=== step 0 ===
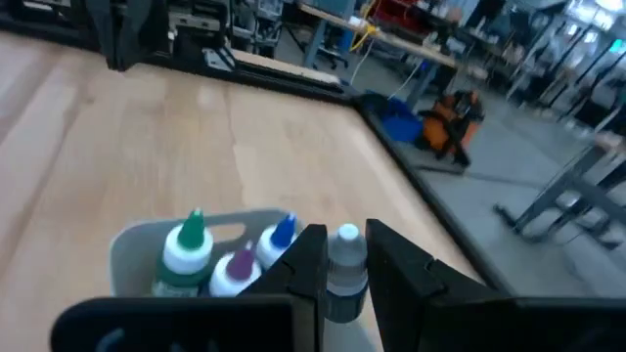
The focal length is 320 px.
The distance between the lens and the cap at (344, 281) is 4.0 in.
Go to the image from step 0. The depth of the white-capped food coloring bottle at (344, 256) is 3.9 in.
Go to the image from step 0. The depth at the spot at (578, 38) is 160.6 in.
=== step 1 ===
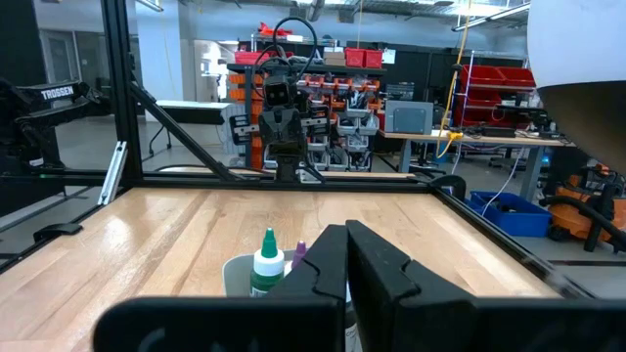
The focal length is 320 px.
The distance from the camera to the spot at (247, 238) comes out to 20.6 in.
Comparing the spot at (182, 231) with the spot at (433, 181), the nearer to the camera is the spot at (182, 231).
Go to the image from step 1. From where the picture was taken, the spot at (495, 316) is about 1.4 in away.
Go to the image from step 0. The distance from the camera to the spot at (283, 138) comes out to 20.4 in.
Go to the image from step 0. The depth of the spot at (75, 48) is 19.4 in.
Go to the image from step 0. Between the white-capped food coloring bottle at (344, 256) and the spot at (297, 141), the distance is 17.3 in.
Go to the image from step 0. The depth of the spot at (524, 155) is 147.5 in.
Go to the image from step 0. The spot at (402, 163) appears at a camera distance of 23.1 in.
